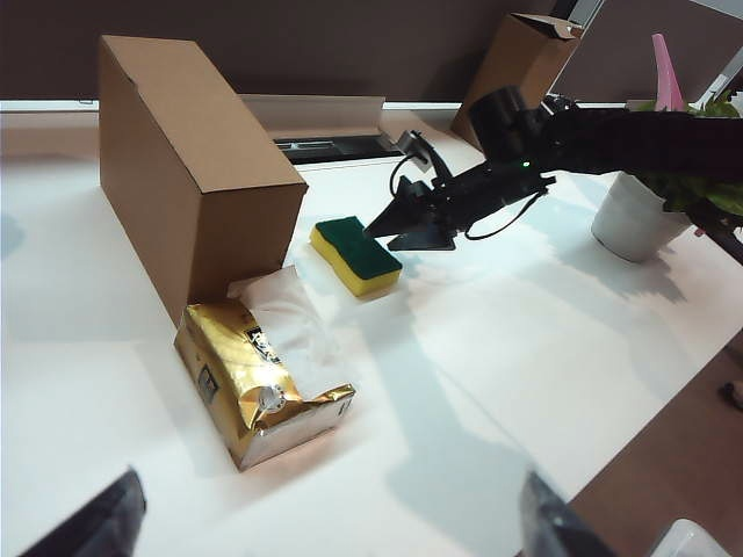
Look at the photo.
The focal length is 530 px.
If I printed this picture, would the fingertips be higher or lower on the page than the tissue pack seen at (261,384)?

Lower.

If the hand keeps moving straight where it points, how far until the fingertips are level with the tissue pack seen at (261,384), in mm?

Approximately 258 mm.

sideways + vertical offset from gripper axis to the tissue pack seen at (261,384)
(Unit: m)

0.09 m to the left, 0.19 m down.

